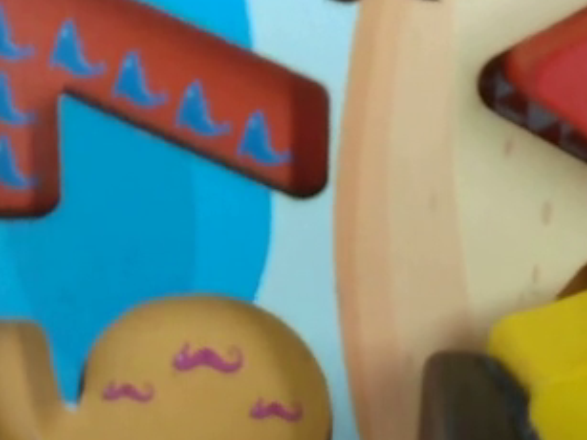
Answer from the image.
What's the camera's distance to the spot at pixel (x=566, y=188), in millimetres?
The depth is 112 mm.
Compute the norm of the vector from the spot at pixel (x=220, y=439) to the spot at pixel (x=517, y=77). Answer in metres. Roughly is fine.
Close to 0.05 m.
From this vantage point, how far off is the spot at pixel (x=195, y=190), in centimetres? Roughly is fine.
Estimated at 11 cm.
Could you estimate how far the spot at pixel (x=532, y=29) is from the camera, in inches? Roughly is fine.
About 4 in.
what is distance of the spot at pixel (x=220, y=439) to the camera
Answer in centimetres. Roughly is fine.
It's about 12 cm away.
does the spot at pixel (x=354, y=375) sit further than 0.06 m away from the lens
Yes.
